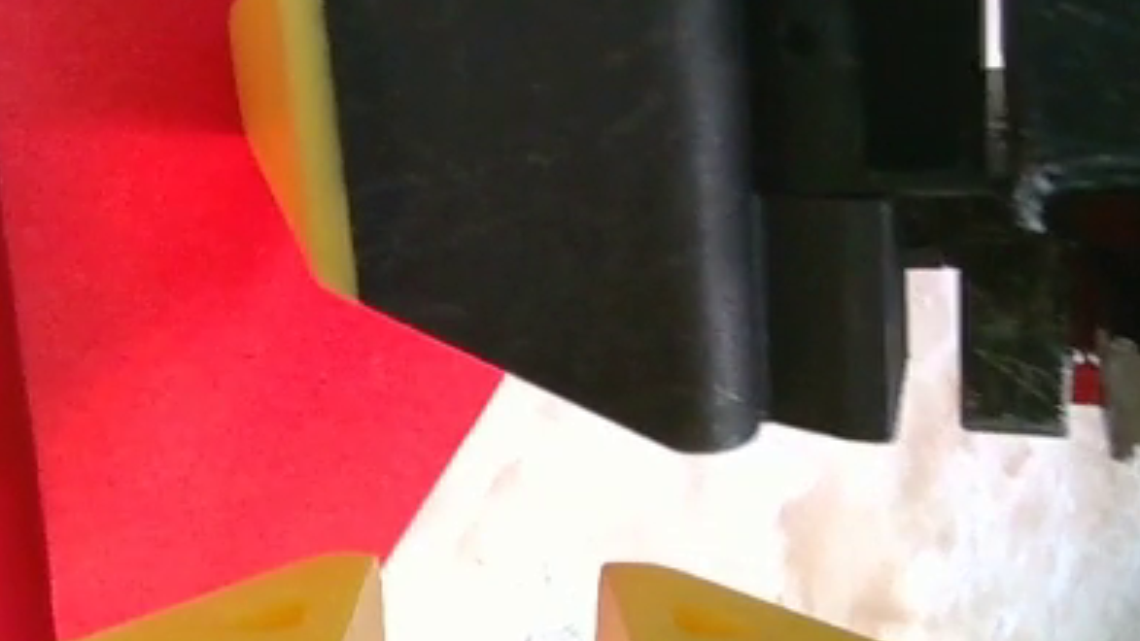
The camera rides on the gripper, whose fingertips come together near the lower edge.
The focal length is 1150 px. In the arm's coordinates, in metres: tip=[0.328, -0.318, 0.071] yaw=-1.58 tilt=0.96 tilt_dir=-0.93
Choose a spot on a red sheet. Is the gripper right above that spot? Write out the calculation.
Red sheet: pixel (150, 418)
Where the gripper would land: (123, 510)
Gap right in the picture ≈ 0.003 m
Gap up in the picture ≈ 0.010 m
Picture right, in the arm's axes = (cos(yaw), sin(yaw)) = (cos(-1.58), sin(-1.58)) = (-0.009, -1.000)
Picture up, in the arm's axes = (-sin(yaw), cos(yaw)) = (1.000, -0.009)
Move = gap right × picture right + gap up × picture up = 0.003 × (-0.009, -1.000) + 0.010 × (1.000, -0.009) = (0.010, -0.003) m
Target = tip + move = (0.328, -0.318) + (0.010, -0.003) = (0.338, -0.321) m
Length of the move = √(0.010² + (-0.003)²) = 0.010 m
Lined up (within 0.02 m)? 0.010 < 0.02, so yes
